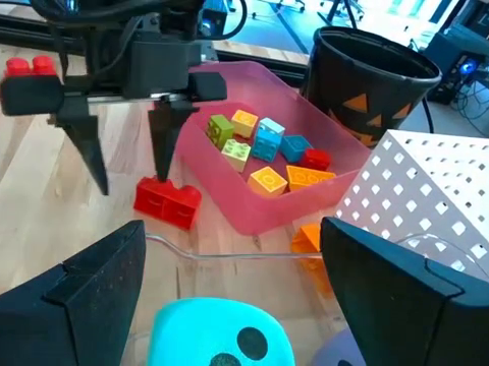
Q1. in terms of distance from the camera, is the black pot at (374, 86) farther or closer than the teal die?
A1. farther

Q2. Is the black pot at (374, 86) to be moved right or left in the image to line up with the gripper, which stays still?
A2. left

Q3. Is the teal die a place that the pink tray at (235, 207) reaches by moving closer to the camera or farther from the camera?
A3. closer

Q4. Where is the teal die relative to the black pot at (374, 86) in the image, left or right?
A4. left

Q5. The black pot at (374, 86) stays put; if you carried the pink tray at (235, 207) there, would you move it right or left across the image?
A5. right

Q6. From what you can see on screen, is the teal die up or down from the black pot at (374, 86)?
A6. down

